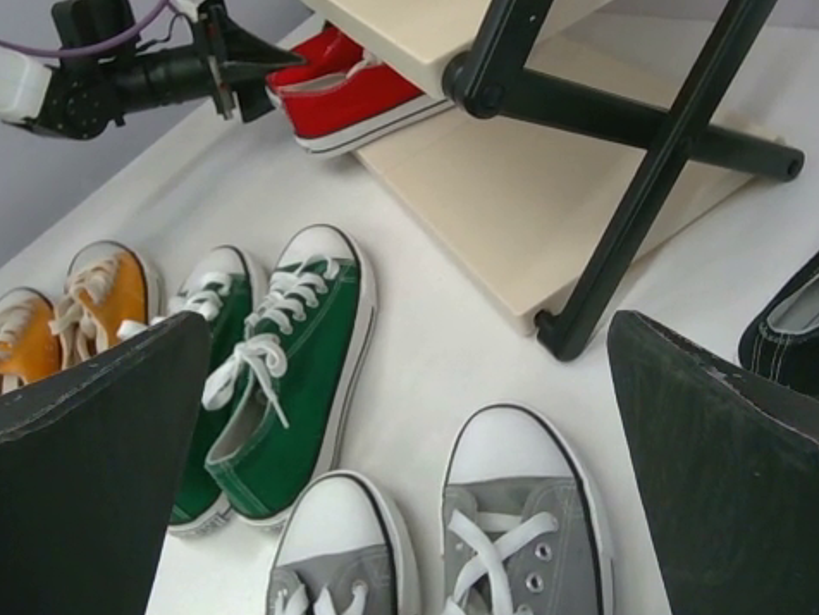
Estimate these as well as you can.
sideways move to the green shoe located at x=291, y=376 = 8.4cm to the left.
the grey shoe located at x=523, y=540 left/right of gripper = Right.
end effector approach offset of the green shoe located at x=291, y=376 = 13.8cm.
the grey shoe located at x=523, y=540 camera depth = 32.1cm.
